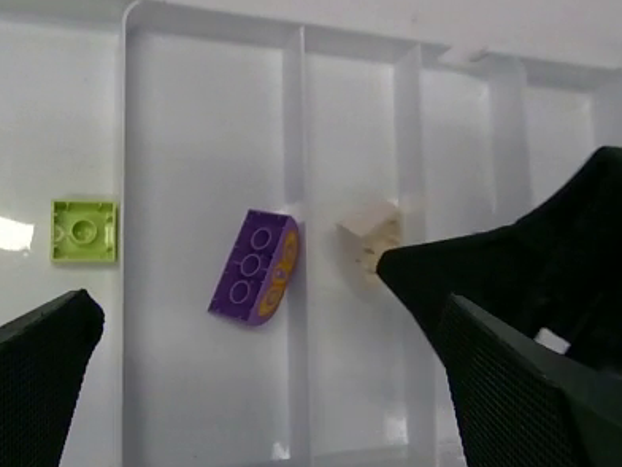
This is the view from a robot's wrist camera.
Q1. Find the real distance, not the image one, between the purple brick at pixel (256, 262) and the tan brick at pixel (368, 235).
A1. 2.9in

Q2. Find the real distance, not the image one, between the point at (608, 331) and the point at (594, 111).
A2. 12.7in

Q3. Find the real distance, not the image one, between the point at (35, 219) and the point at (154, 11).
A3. 5.1in

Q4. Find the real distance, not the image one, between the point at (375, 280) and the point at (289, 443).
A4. 4.4in

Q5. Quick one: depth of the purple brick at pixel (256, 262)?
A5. 13.7in

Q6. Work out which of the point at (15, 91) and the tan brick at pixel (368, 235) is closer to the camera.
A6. the point at (15, 91)

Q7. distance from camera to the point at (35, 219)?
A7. 12.7in

